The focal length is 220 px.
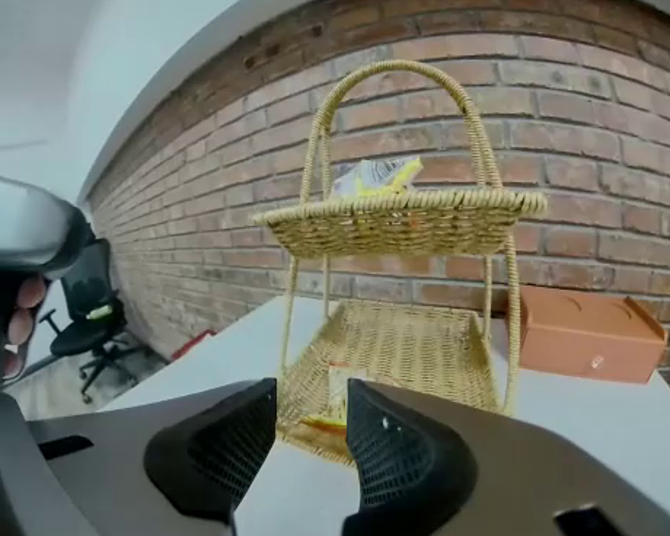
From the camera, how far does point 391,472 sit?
0.061m

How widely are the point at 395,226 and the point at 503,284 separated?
1.267ft

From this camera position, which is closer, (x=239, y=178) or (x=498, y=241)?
(x=498, y=241)

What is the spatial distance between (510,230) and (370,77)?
0.430 m

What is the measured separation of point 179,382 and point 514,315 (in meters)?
0.408

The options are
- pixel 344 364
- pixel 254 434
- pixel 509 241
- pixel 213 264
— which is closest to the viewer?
pixel 254 434

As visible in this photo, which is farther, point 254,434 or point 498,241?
point 498,241

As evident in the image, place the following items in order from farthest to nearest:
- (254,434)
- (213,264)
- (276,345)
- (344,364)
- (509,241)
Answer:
(213,264), (276,345), (344,364), (509,241), (254,434)

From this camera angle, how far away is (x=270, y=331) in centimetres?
40.6

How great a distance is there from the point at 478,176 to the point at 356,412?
20.5cm

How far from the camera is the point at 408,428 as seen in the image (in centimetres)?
5.9

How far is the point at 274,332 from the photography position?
1.309 feet

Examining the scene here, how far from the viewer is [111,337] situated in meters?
1.044

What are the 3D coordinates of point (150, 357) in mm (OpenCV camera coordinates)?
(-1474, 724, 1342)

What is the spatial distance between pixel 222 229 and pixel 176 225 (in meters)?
0.284

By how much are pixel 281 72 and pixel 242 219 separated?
0.384 m

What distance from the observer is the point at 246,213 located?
55.7cm

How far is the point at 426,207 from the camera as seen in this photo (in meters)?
0.095

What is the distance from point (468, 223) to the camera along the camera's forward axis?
9.6cm

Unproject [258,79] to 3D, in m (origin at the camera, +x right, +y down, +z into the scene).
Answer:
(-0.176, -0.468, 0.428)

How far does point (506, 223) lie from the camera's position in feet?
0.293

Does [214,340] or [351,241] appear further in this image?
[214,340]

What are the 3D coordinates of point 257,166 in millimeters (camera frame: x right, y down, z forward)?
(-190, -256, 503)
